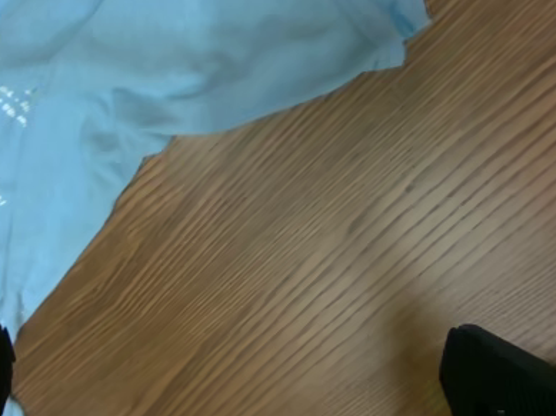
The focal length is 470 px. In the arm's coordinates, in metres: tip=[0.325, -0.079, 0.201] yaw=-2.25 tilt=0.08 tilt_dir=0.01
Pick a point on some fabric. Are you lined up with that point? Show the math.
Fabric: at (3, 53)
Going straight down, the gripper lands at: (244, 113)
Offset right in the picture ~ -0.153 m
Offset up in the picture ~ 0.035 m
Picture right, in the arm's axes = (cos(yaw), sin(yaw)) = (cos(-2.25), sin(-2.25)) = (-0.628, -0.778)
Picture up, in the arm's axes = (-sin(yaw), cos(yaw)) = (0.778, -0.628)
Move = offset right * picture right + offset up * picture up = -0.153 * (-0.628, -0.778) + 0.035 * (0.778, -0.628) = (0.123, 0.097) m
Target = tip + move = (0.325, -0.079) + (0.123, 0.097) = (0.448, 0.018) m
Distance to move = sqrt(0.123**2 + 0.097**2) = 0.157 m
Lined up (within 0.02 m)? 0.157 >= 0.02, so no
